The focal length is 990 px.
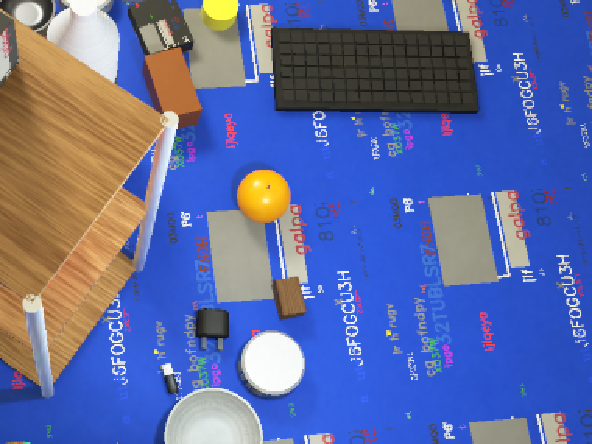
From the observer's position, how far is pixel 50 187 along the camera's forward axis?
0.850 metres

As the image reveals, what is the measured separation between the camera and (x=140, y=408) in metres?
1.277

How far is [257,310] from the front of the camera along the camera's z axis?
1354mm

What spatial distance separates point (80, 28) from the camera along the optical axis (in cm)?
112.1

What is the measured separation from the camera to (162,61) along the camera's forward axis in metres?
1.388

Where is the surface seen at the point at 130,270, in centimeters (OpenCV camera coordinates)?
(-22.4, 6.5, 132.5)

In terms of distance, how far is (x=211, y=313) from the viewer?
4.309 feet

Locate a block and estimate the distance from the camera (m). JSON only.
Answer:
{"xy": [172, 86], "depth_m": 1.379}

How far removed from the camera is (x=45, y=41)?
0.894 m

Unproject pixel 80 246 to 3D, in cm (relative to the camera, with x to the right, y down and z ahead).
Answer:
(-23.9, 2.7, 108.0)

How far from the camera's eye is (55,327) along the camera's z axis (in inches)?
41.15
